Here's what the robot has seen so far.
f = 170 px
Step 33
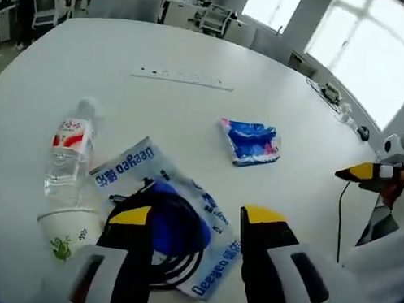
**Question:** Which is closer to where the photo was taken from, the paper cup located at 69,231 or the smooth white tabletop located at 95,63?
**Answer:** paper cup

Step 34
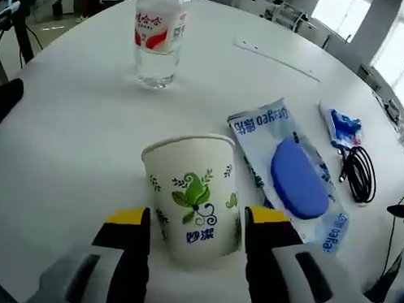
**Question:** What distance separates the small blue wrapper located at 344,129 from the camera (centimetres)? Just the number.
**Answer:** 26.4

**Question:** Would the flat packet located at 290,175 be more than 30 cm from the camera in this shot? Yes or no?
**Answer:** No.

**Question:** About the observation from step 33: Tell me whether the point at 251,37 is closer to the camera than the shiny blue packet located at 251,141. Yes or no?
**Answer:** No.

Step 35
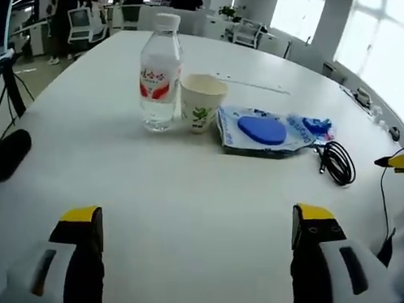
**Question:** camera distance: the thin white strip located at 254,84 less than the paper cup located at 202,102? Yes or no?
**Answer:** No.

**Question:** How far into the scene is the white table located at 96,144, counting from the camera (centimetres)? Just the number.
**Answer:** 22.4

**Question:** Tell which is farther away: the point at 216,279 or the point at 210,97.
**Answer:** point at 210,97

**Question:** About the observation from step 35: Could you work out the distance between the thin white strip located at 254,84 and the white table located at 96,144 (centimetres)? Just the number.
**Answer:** 45.6

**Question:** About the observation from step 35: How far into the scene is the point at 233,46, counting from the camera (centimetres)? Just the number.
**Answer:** 81.3

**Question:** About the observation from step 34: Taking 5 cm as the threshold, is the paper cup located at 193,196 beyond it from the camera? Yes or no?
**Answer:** Yes.

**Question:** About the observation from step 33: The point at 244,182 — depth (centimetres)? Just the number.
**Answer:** 29.0

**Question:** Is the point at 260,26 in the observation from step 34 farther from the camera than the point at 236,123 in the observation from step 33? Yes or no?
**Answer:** Yes.

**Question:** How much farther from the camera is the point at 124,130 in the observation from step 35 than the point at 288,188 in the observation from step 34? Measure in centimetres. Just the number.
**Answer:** 8.6

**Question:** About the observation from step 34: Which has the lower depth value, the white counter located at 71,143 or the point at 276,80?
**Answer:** white counter located at 71,143

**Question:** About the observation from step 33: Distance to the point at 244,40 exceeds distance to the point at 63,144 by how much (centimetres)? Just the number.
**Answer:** 272.3

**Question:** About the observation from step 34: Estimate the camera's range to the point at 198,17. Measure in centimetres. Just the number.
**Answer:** 42.0

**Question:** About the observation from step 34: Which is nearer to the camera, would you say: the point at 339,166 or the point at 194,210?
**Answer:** point at 194,210

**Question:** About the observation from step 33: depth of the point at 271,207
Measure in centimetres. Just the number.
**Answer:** 27.6

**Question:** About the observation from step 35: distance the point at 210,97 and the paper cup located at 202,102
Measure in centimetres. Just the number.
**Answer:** 1.4

